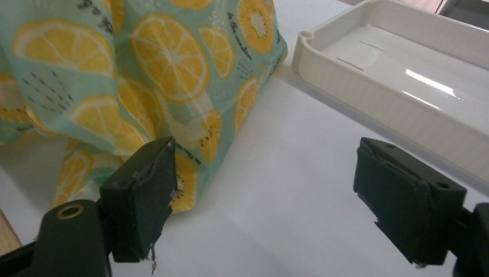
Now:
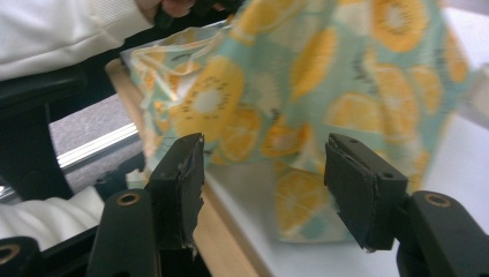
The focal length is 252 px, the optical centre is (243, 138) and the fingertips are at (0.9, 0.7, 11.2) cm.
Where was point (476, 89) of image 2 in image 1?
[299, 58]
